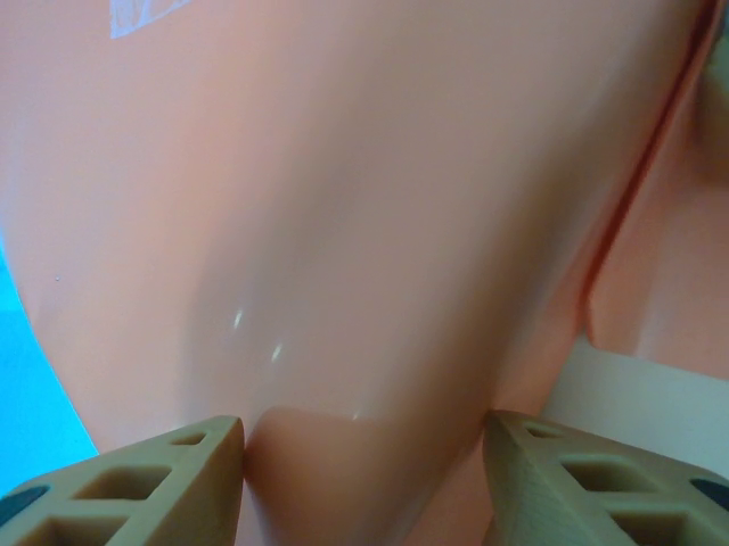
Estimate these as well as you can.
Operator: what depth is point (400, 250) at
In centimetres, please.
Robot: 7.9 cm
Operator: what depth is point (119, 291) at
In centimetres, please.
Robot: 12.8 cm
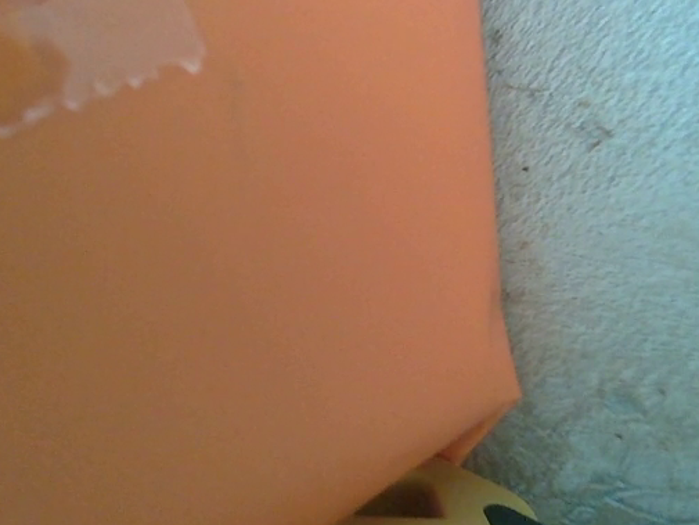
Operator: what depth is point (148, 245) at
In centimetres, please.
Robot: 4.4 cm
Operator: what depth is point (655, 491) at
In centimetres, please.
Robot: 6.4 cm
